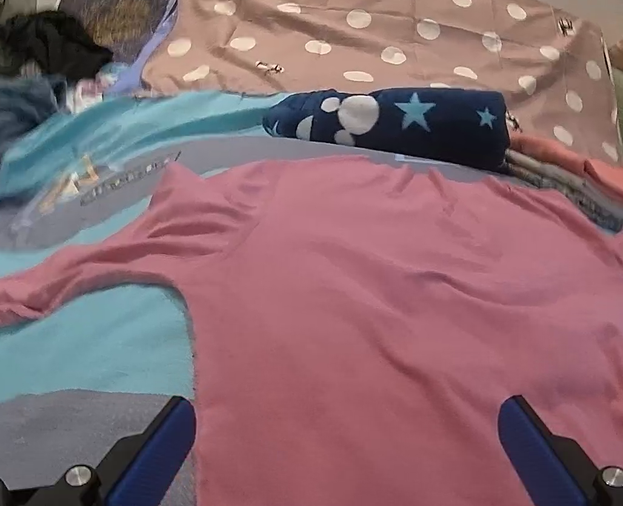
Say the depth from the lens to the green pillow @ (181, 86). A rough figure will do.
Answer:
not visible
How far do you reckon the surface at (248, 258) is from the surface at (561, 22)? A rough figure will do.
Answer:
1.36m
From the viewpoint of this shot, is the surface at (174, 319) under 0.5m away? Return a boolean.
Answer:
true
